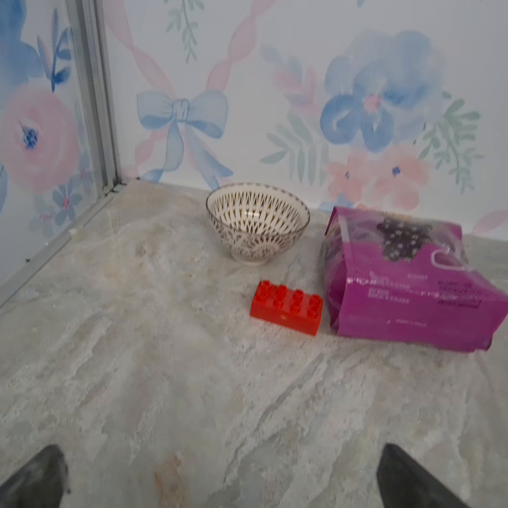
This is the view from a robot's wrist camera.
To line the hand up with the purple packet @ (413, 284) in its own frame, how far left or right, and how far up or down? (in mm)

right 155 millimetres and down 39 millimetres

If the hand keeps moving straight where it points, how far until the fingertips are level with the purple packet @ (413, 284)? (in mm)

171 millimetres

